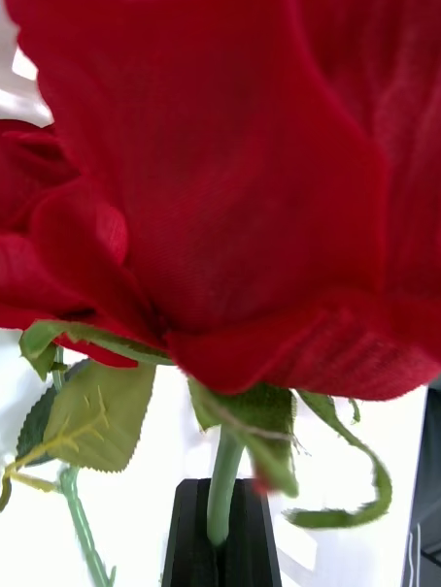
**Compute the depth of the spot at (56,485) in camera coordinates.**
6.6in

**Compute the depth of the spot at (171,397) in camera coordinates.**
7.9in

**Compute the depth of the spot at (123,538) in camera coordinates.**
7.4in

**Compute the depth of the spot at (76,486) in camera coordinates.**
6.8in

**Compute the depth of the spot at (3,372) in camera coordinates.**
6.0in

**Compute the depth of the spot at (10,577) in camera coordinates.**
6.2in

